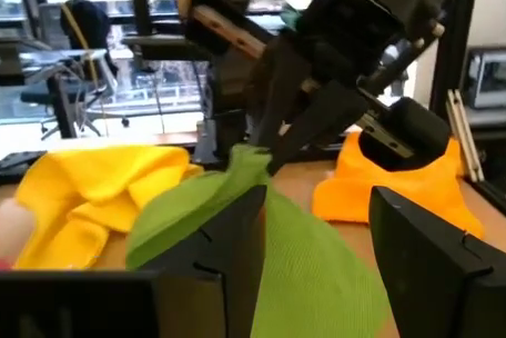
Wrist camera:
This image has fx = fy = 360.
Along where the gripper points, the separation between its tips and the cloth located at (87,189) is 30.4 centimeters.
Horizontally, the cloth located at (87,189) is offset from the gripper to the left.
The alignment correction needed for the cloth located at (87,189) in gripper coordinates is 26.5 centimeters left and 15.5 centimeters down.
